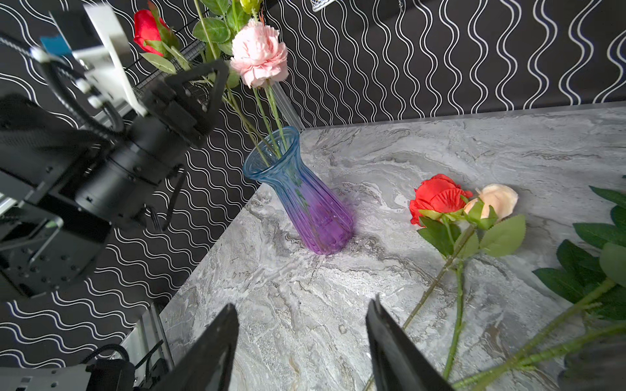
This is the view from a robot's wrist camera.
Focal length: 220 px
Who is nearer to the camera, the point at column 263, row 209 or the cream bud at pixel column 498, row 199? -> the cream bud at pixel column 498, row 199
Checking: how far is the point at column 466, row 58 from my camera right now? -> about 42.3 cm
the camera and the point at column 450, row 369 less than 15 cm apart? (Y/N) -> N
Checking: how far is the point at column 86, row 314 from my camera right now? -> about 53.5 cm
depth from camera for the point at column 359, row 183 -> about 50.1 cm
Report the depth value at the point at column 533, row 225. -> about 28.7 cm
